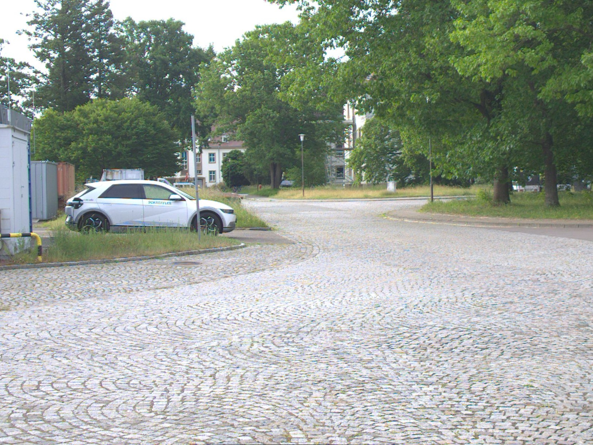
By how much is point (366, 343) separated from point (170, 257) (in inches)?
586

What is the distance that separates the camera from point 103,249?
2614cm

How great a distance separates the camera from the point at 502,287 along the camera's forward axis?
57.9 ft

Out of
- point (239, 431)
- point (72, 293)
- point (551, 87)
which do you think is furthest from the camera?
point (551, 87)

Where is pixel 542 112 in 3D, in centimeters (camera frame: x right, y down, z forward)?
(860, -383, 4459)

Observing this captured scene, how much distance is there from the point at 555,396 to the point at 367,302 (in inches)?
248

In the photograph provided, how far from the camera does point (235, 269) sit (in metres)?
24.2

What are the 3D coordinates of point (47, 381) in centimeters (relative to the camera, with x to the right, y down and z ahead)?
(-195, 124, 992)

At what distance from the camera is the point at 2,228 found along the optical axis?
976 inches

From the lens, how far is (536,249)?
1064 inches

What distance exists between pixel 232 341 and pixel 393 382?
2.63 metres

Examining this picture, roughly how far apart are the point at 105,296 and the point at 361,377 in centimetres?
970

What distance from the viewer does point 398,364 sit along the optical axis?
1103 cm

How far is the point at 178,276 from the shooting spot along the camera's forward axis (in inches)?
892

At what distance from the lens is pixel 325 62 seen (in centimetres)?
5205

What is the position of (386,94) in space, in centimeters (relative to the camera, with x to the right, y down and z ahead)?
(346, -491, 4885)

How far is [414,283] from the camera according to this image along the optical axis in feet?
60.8

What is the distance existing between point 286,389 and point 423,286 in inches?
334

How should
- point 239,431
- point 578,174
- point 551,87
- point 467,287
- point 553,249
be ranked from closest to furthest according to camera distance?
1. point 239,431
2. point 467,287
3. point 553,249
4. point 551,87
5. point 578,174

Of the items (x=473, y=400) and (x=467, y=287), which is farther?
(x=467, y=287)

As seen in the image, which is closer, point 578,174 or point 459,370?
point 459,370

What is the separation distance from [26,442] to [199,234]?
21.5 meters
